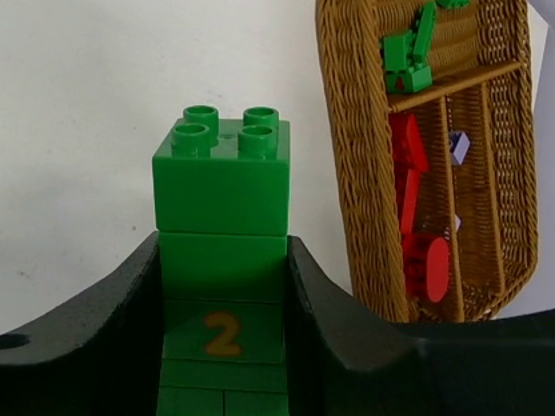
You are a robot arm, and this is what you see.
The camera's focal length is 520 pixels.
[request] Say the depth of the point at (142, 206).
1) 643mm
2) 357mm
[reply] 2
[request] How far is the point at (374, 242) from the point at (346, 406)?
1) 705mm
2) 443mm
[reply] 2
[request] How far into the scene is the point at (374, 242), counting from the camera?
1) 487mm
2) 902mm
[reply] 1
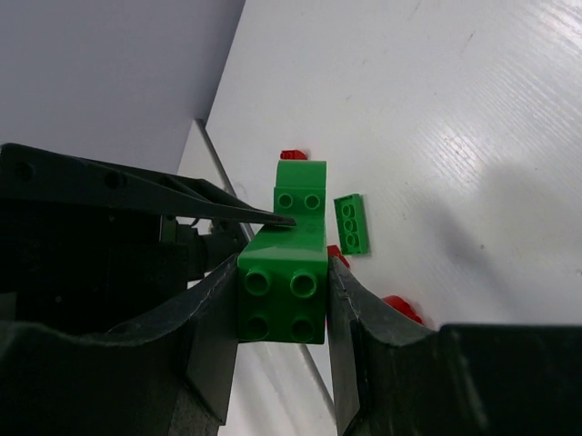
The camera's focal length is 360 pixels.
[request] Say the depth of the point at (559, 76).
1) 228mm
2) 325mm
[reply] 1
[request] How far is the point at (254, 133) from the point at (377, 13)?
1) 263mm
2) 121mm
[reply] 1
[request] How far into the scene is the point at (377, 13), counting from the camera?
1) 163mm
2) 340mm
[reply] 2
